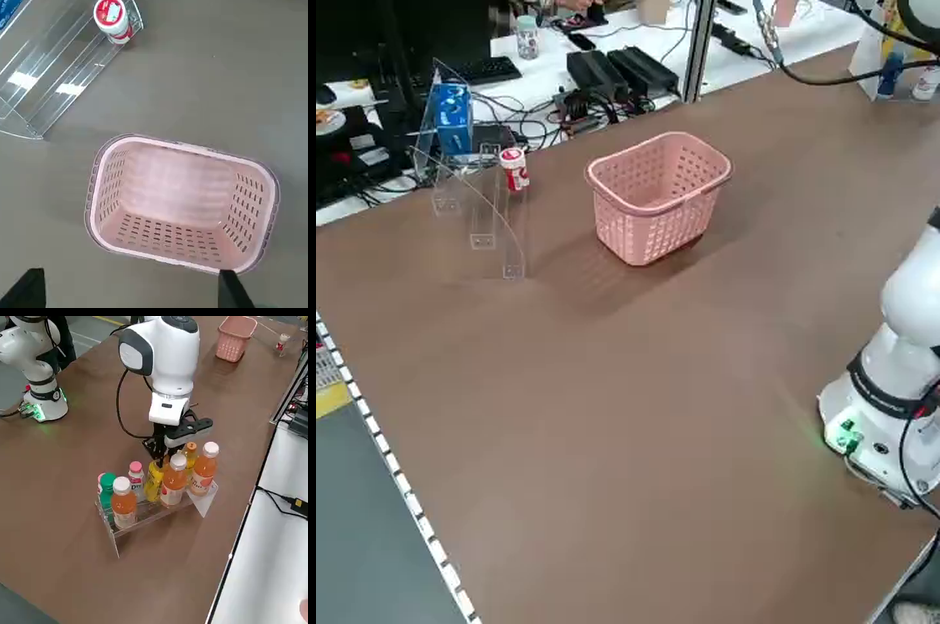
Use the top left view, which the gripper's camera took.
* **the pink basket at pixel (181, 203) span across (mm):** 200
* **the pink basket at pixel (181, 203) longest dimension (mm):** 297
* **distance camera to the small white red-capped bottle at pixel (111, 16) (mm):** 484
